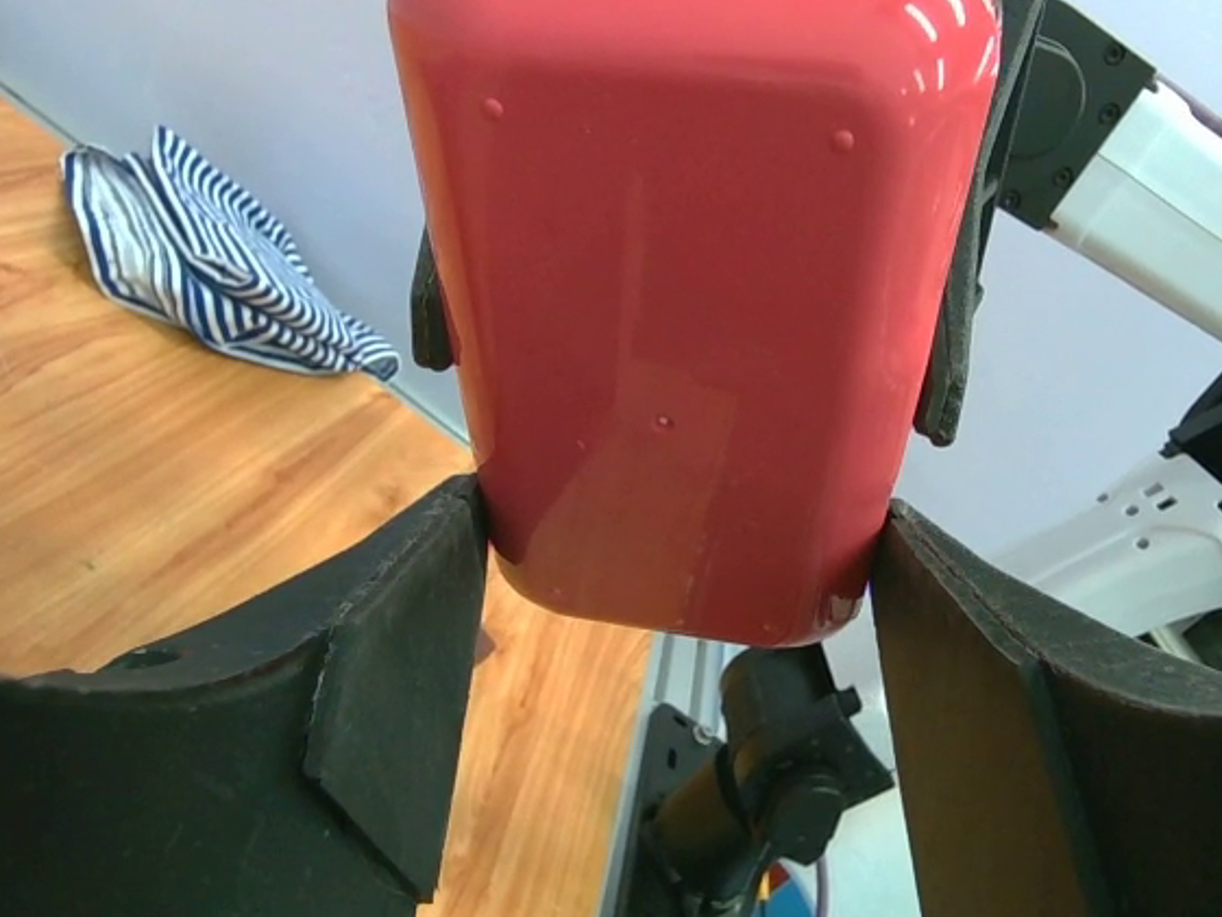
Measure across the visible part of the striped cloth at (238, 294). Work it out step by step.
Real size: about 22.7 cm
Endpoints: (66, 152), (335, 374)
Size in the image = sqrt((335 - 66)^2 + (374 - 152)^2) = 349 px
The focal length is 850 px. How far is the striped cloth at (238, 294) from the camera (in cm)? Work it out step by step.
Distance from the camera = focal length * real size / size in the image = 850 * 22.7 / 349 = 55.3 cm
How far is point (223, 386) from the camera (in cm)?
50.4
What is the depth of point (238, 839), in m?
0.066
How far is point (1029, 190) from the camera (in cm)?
26.7
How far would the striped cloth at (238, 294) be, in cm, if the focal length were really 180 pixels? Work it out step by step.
Distance from the camera = focal length * real size / size in the image = 180 * 22.7 / 349 = 11.7 cm
